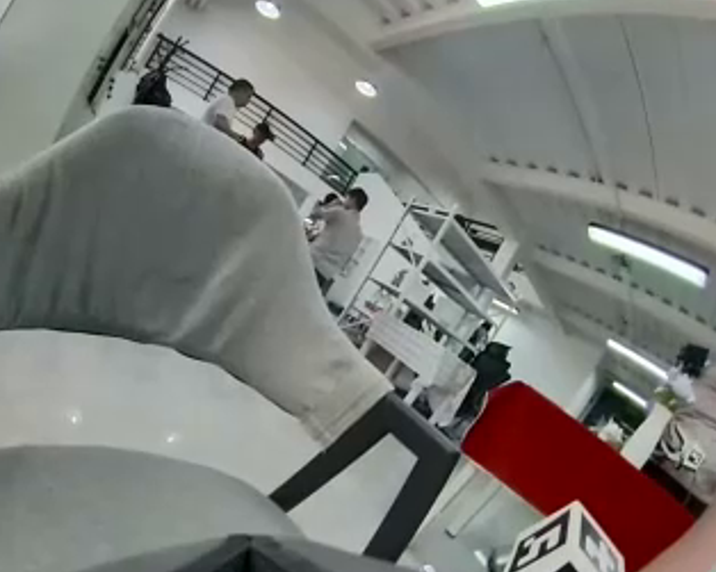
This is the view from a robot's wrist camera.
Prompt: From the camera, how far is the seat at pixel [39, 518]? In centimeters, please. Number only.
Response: 14.5

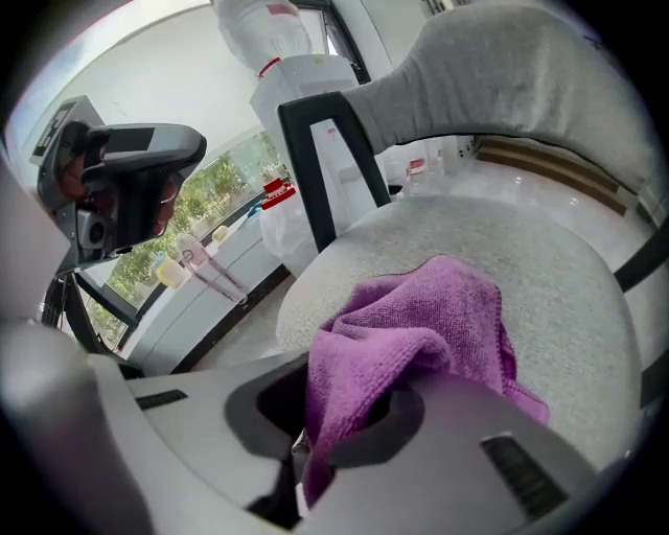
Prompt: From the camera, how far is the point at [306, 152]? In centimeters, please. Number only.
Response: 17.3

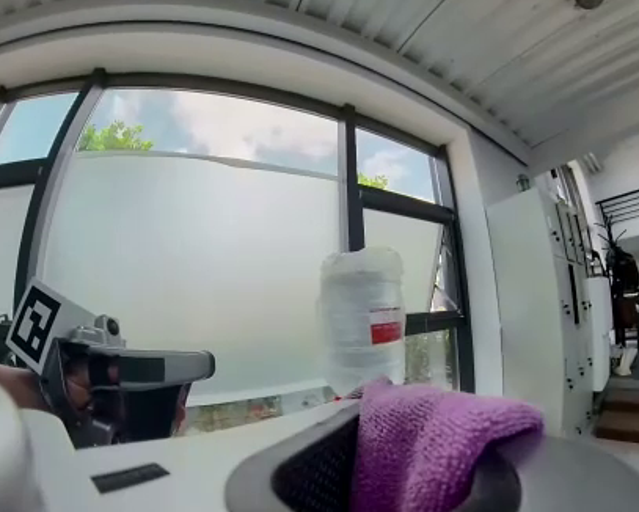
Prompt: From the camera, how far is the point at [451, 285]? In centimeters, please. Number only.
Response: 161.3

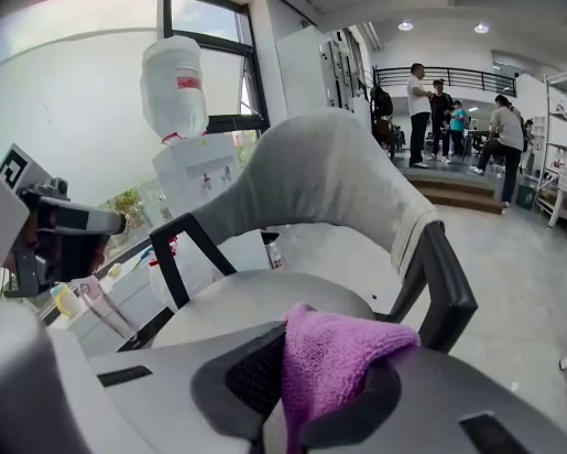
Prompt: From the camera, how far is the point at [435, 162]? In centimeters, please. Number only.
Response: 223.8

